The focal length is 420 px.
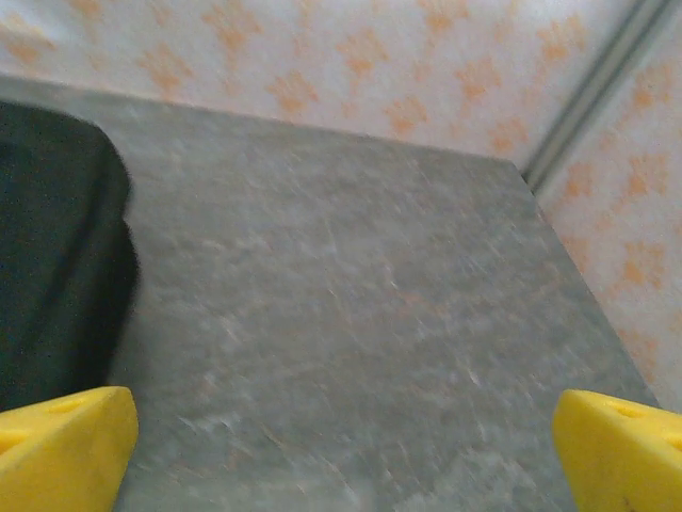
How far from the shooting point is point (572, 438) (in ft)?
0.29

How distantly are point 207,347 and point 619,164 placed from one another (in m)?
0.47

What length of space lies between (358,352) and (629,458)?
0.25 meters

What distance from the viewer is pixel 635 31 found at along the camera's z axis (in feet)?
1.42

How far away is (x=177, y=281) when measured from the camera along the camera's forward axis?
316mm

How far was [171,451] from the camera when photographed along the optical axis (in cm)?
23.6

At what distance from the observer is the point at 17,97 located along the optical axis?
1.380 feet

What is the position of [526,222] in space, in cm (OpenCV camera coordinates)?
(21.2, -3.5, 48.4)

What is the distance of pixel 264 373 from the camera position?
0.28 metres

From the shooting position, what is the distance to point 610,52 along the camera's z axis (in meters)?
0.46

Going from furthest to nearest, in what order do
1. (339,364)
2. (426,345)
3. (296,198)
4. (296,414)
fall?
1. (296,198)
2. (426,345)
3. (339,364)
4. (296,414)

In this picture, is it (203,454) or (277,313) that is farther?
(277,313)

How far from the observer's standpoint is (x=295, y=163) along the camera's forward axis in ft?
1.49

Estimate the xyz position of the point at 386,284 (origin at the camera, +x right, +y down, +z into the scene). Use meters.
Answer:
(0.036, 0.028, 0.364)

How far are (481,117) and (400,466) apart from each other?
431mm

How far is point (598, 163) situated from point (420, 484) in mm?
428

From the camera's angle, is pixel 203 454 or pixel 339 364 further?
pixel 339 364

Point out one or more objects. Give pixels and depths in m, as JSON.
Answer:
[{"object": "table", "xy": [352, 277], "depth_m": 0.360}]
